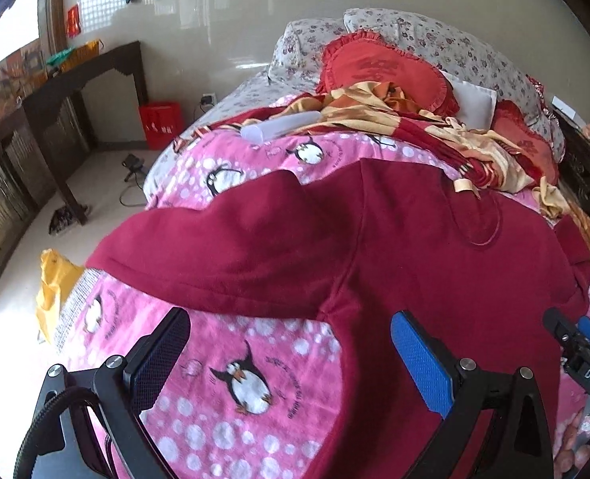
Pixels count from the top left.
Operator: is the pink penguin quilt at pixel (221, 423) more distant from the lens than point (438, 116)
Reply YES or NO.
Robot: NO.
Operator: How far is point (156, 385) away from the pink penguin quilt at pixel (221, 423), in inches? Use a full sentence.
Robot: The segment joining point (156, 385) and the pink penguin quilt at pixel (221, 423) has a length of 4.9 in.
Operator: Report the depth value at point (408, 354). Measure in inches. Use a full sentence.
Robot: Measured from the camera, point (408, 354) is 3.4 in away.
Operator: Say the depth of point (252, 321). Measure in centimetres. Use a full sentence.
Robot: The estimated depth of point (252, 321) from the camera is 20.3 cm.
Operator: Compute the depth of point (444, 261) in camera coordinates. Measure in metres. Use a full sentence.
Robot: Point (444, 261) lies at roughly 0.239 m from the camera.
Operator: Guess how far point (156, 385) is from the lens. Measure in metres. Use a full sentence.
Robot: The distance between the lens and point (156, 385) is 0.068 m.
